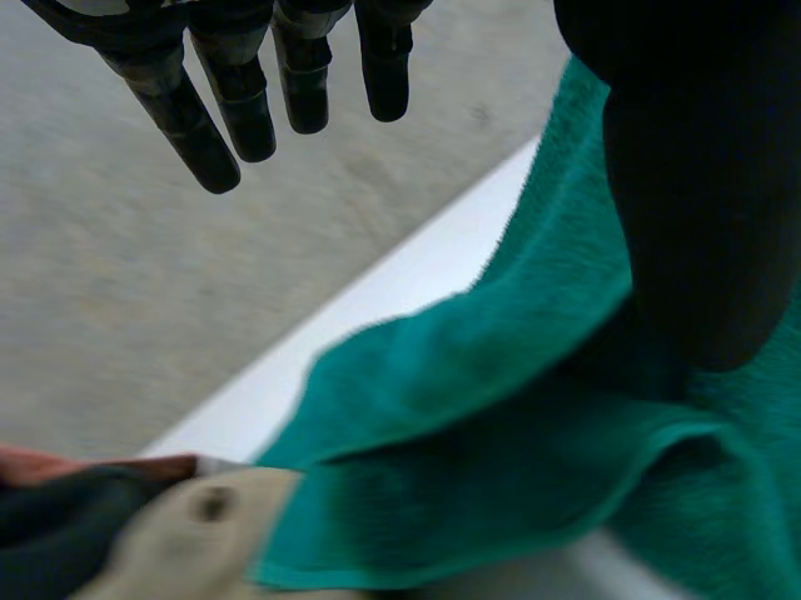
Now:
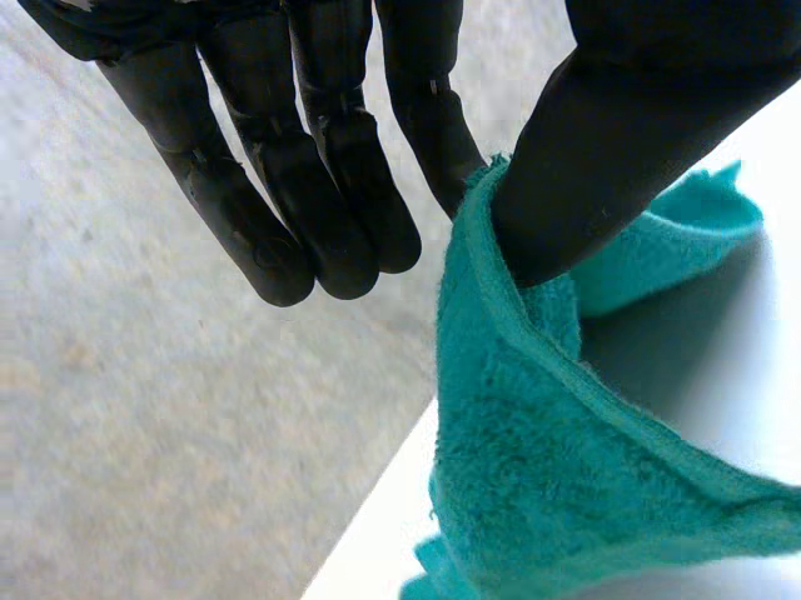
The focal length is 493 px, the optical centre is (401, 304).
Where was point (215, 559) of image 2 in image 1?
[80, 364]
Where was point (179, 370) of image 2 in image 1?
[80, 131]
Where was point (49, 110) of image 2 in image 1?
out of view
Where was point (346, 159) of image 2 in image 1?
moved
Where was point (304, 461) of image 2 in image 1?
[211, 288]
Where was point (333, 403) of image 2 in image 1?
[262, 233]
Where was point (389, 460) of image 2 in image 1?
[308, 316]
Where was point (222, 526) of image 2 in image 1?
[95, 330]
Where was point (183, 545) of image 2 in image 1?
[42, 338]
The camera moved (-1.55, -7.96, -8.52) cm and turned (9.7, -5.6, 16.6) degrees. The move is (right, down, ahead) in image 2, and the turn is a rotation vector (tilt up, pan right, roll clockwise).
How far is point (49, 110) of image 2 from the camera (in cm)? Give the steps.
In image 1: out of view, so can't triangulate
Depth ≈ 58.9 cm
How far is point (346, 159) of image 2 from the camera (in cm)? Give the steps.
In image 1: it moved, so can't triangulate
Depth ≈ 13.4 cm
